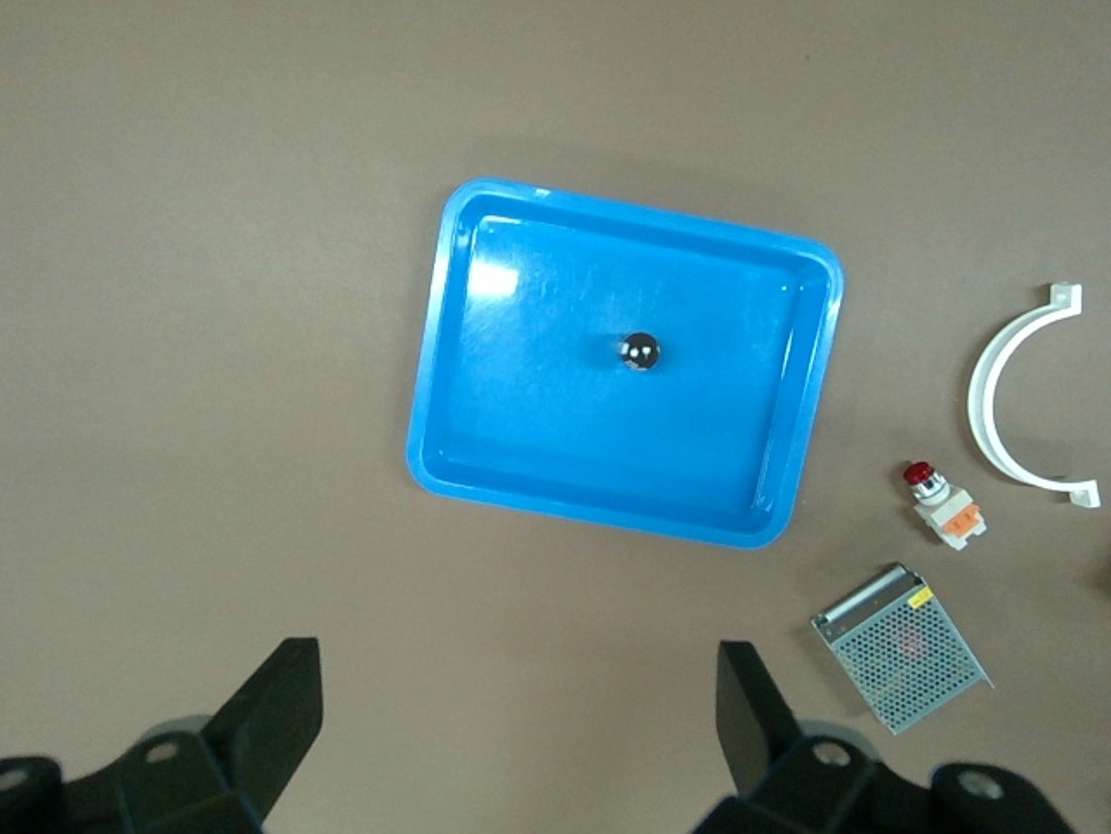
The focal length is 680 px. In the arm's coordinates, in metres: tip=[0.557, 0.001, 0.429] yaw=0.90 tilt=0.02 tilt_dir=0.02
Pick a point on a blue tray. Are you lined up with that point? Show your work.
Blue tray: pixel (533, 421)
Spot straight below the gripper: (543, 444)
Error right in the image ≈ -0.008 m
Error up in the image ≈ 0.020 m
Image right, in the arm's axes = (cos(yaw), sin(yaw)) = (cos(0.90), sin(0.90)) = (0.622, 0.783)
Image up, in the arm's axes = (-sin(yaw), cos(yaw)) = (-0.783, 0.622)
Move = error right · image right + error up · image up = -0.008 · (0.622, 0.783) + 0.020 · (-0.783, 0.622) = (-0.021, 0.006) m
New position = tip + move = (0.557, 0.001) + (-0.021, 0.006) = (0.536, 0.007) m
Distance to move = √((-0.021)² + 0.006²) = 0.022 m
Lined up (within 0.02 m)? 0.022 ≥ 0.02, so no
